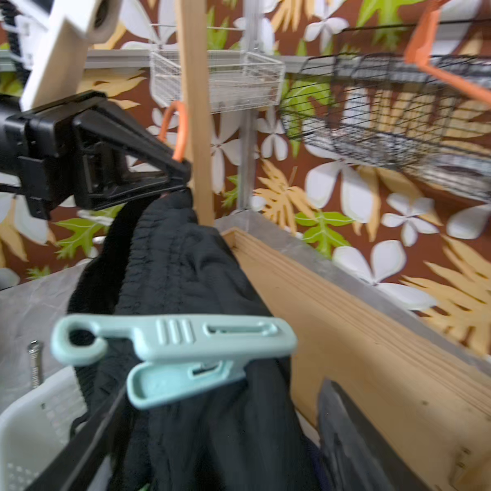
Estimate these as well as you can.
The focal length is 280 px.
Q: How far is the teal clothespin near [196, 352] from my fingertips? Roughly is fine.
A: My estimate: 2 cm.
